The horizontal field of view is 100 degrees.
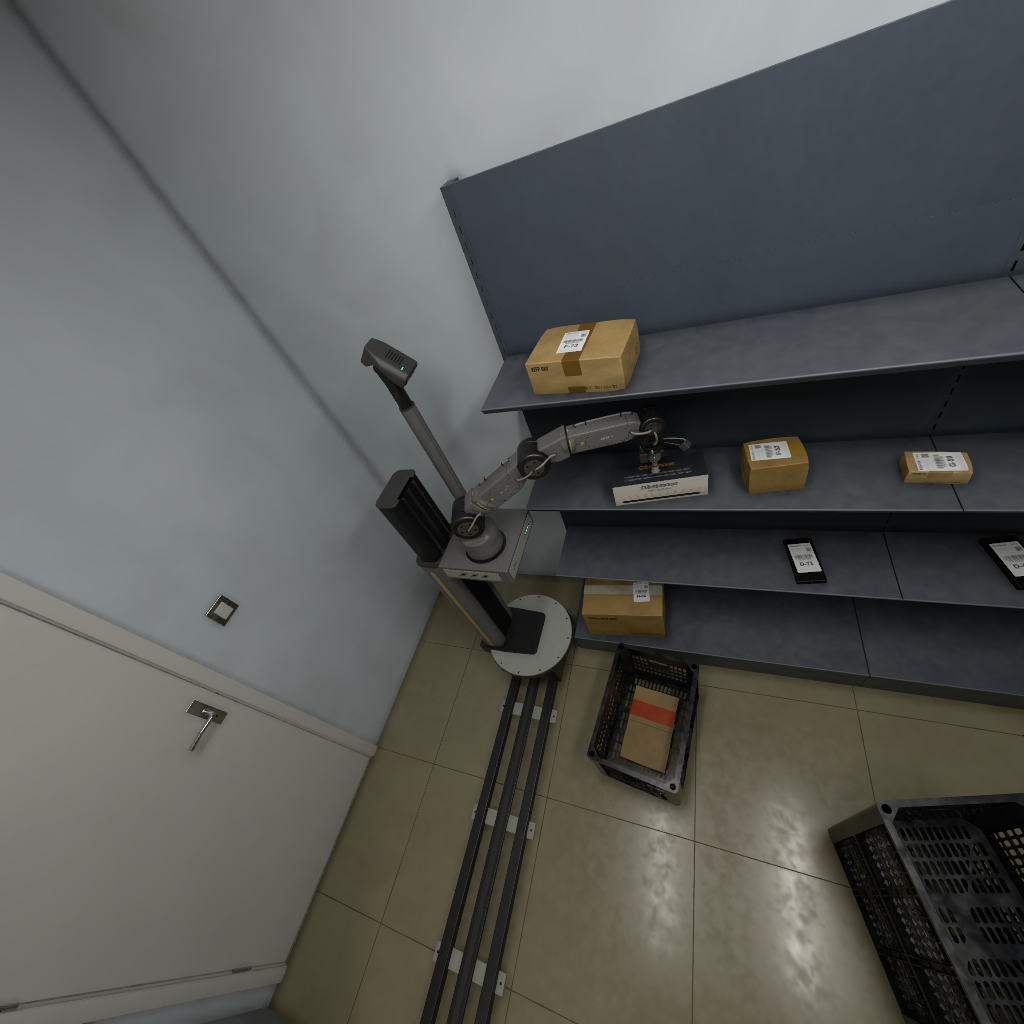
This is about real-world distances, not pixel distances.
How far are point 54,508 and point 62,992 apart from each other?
1.333 metres

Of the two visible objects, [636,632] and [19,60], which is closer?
[19,60]

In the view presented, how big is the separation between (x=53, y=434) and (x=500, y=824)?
2.088 meters

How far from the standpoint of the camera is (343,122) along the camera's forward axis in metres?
1.085

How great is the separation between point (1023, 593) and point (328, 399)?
258.7cm

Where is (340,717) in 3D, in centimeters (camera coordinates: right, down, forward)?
(-83.1, 99.6, 206.4)

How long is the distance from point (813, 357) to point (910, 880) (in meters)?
1.276

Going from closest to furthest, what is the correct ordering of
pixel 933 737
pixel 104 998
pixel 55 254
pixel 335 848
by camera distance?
pixel 55 254
pixel 104 998
pixel 933 737
pixel 335 848

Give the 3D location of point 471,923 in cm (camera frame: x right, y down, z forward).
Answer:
(-15.9, 161.5, 167.1)

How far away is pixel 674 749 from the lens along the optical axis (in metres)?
1.840

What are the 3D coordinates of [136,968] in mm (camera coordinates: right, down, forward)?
(-1169, 1421, 1325)

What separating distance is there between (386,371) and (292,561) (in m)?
1.047

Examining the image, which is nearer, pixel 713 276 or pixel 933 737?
pixel 713 276

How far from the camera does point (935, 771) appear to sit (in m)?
1.553

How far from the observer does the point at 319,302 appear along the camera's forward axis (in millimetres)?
1527

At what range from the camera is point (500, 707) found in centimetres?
220.7

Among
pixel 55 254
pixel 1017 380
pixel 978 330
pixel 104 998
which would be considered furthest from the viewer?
pixel 104 998

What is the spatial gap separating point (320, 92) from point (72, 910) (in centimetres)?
228.1

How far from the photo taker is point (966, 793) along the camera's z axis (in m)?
1.493

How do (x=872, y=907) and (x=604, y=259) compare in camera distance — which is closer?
(x=604, y=259)

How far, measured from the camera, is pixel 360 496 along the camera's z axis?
2176mm

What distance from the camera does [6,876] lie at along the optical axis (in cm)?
107.7

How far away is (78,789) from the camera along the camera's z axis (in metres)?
1.200
